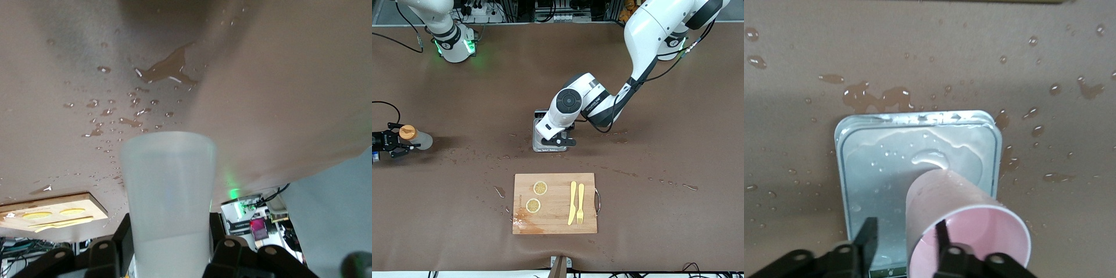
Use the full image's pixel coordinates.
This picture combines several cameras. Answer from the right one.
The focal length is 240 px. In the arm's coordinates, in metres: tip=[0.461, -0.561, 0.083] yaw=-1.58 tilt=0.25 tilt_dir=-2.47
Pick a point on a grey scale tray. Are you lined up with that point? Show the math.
Grey scale tray: pixel (869, 178)
Where the gripper would land: (905, 240)
Offset right in the picture ≈ -0.025 m
Offset up in the picture ≈ 0.027 m
Picture right, in the arm's axes = (cos(yaw), sin(yaw)) = (cos(-1.58), sin(-1.58)) = (-0.009, -1.000)
Picture up, in the arm's axes = (-sin(yaw), cos(yaw)) = (1.000, -0.009)
Move = offset right * picture right + offset up * picture up = -0.025 * (-0.009, -1.000) + 0.027 * (1.000, -0.009) = (0.027, 0.025) m
New position = tip + move = (0.461, -0.561) + (0.027, 0.025) = (0.488, -0.536) m
Distance to move = sqrt(0.027^2 + 0.025^2) = 0.037 m
Lined up (within 0.02 m)? 0.037 >= 0.02, so no
